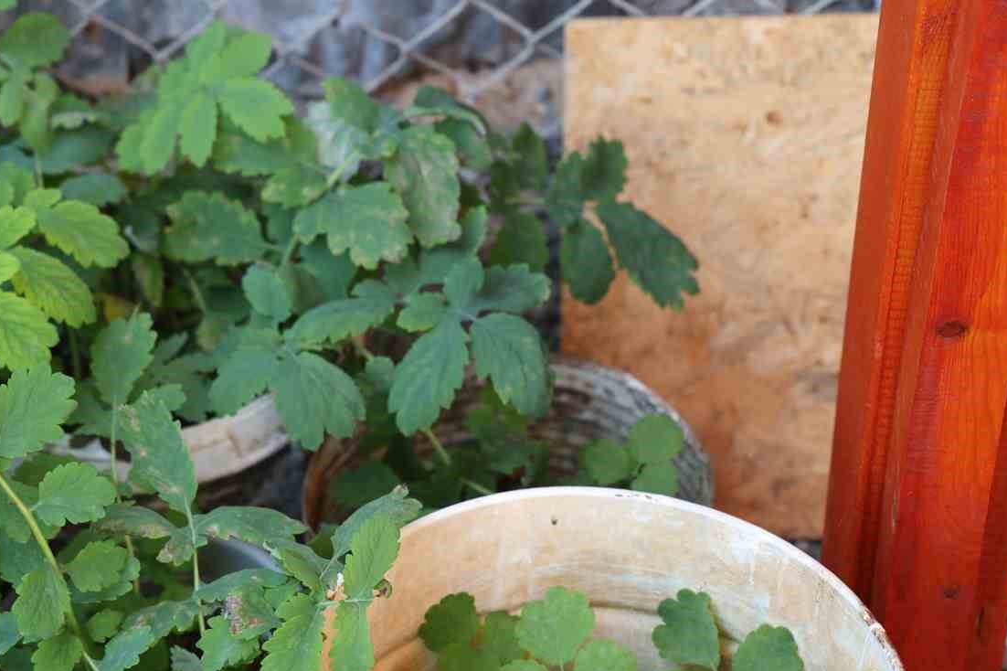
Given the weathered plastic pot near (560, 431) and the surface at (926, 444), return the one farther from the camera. the weathered plastic pot near (560, 431)
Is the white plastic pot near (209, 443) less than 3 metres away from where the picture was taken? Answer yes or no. yes
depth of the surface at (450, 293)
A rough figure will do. approx. 1.2 metres
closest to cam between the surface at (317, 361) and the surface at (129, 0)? the surface at (317, 361)
